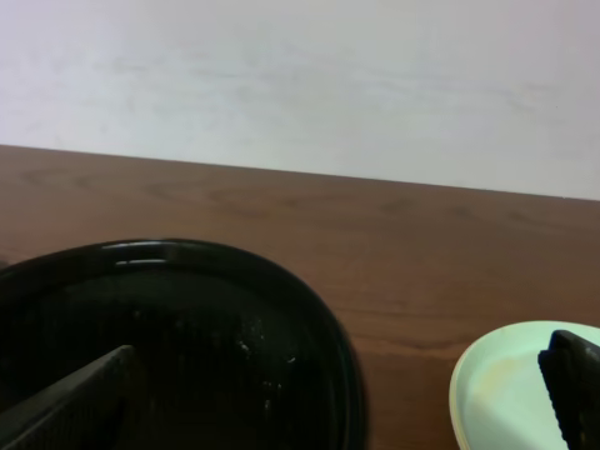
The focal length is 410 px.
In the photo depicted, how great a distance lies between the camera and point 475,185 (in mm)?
594

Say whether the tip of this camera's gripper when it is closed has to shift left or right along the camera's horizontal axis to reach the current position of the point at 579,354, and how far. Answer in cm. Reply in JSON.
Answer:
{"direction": "right", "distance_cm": 5.0}

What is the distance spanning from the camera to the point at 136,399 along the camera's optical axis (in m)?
0.097

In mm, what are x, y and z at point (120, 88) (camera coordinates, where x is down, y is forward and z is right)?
(-202, 616, -263)

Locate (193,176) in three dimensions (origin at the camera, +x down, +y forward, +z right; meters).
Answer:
(-0.072, 0.617, -0.157)

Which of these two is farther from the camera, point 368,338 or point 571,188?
point 571,188

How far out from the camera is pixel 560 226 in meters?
0.499

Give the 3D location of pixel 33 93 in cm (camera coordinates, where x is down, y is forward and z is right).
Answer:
(-20.3, 65.2, -40.8)

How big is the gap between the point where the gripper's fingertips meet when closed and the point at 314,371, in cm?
21.7

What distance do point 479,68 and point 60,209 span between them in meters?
0.564

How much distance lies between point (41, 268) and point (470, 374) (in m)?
0.380

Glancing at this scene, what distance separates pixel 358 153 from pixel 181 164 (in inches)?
10.93

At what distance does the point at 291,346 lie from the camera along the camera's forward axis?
320 mm

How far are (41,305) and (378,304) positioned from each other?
294 mm

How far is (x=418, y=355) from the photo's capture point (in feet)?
1.041

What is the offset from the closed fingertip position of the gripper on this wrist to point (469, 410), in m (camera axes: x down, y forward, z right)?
(0.094, 0.177, 0.110)

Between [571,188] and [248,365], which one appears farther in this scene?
[571,188]

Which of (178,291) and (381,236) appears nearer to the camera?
(178,291)

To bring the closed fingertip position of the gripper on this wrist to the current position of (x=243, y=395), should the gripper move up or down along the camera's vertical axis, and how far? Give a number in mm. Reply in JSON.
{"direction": "down", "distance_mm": 83}

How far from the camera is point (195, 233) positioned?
0.478 metres

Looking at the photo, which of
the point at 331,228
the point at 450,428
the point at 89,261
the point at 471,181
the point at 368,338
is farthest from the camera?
the point at 471,181

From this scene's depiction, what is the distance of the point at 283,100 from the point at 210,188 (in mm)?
161

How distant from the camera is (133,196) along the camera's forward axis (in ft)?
1.825

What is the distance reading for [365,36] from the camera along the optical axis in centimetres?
52.2

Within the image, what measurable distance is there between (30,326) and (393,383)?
0.958 feet

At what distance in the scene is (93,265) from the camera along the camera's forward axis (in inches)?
15.80

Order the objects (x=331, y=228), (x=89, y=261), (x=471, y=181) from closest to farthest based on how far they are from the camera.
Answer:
(x=89, y=261) < (x=331, y=228) < (x=471, y=181)
